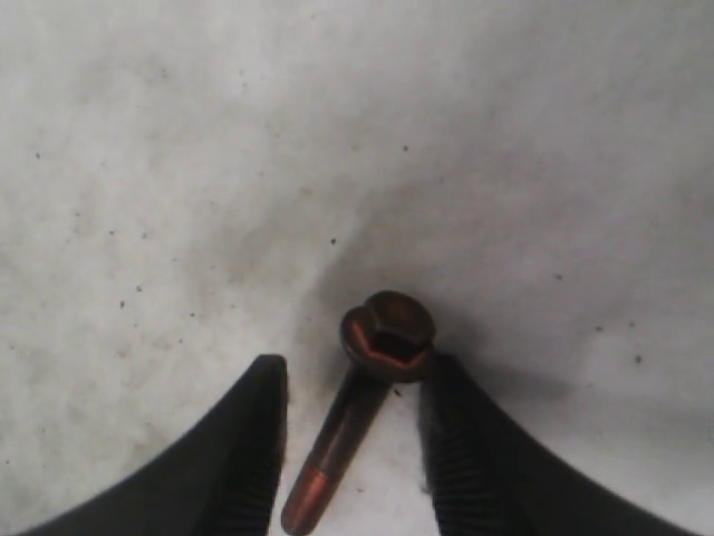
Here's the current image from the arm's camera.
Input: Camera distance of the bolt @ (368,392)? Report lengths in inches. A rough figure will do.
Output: ~5 inches
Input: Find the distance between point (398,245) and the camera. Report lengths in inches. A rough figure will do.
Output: ~4 inches
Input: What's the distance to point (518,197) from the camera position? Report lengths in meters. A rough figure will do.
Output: ~0.10 meters
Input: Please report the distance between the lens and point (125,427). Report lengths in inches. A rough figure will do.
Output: ~6 inches
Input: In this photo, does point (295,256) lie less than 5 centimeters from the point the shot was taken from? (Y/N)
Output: N
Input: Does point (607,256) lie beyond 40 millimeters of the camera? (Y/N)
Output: Y
